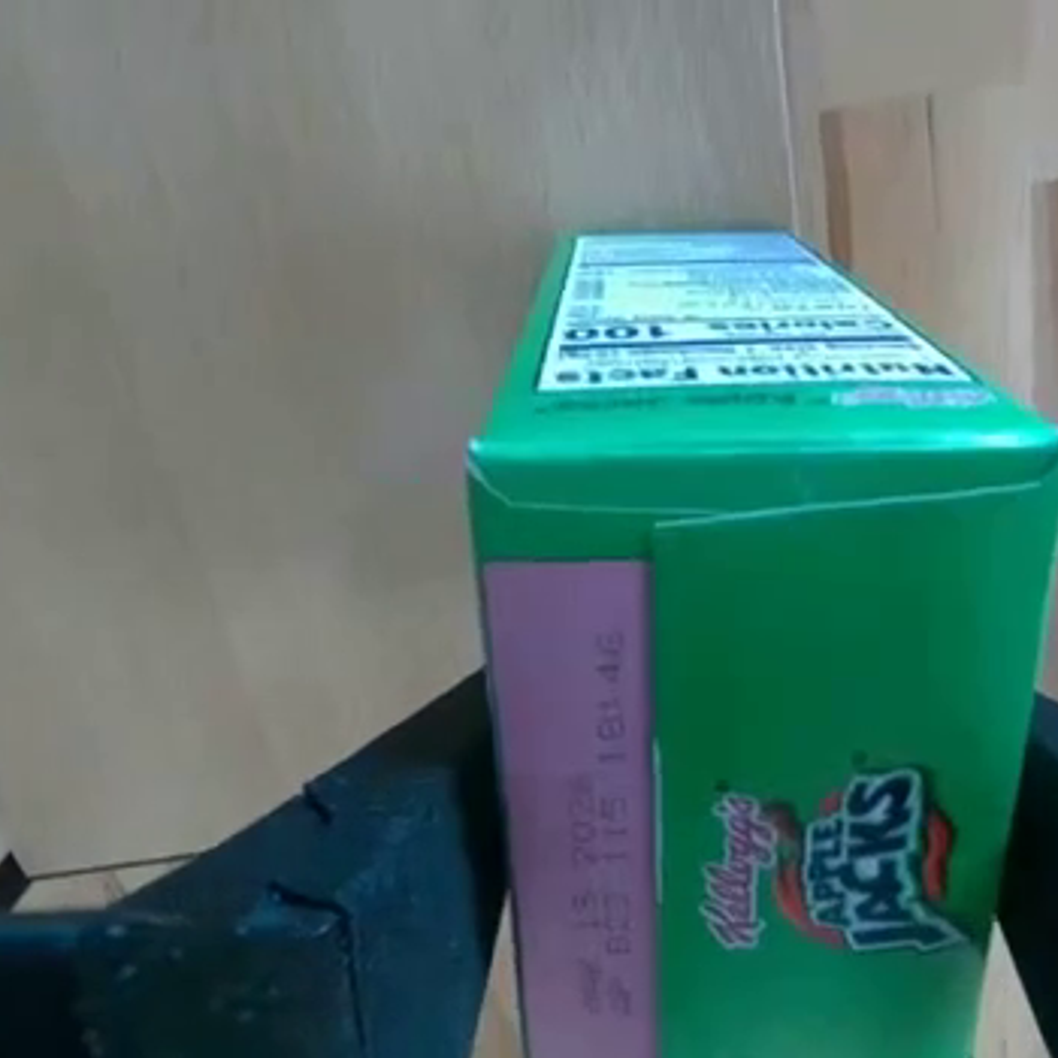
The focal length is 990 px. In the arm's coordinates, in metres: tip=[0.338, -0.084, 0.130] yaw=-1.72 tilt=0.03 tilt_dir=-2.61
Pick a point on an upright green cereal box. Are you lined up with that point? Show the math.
Upright green cereal box: pixel (763, 696)
Going straight down, the gripper lands at: (747, 715)
Offset right in the picture ~ -0.003 m
Offset up in the picture ~ 0.019 m
Picture right, in the arm's axes = (cos(yaw), sin(yaw)) = (cos(-1.72), sin(-1.72)) = (-0.149, -0.989)
Picture up, in the arm's axes = (-sin(yaw), cos(yaw)) = (0.989, -0.149)
Move = offset right * picture right + offset up * picture up = -0.003 * (-0.149, -0.989) + 0.019 * (0.989, -0.149) = (0.019, 0.000) m
New position = tip + move = (0.338, -0.084) + (0.019, 0.000) = (0.357, -0.084) m
Length of the move = sqrt(0.019**2 + 0.000**2) = 0.019 m
Lined up (within 0.02 m)? 0.019 < 0.02, so yes
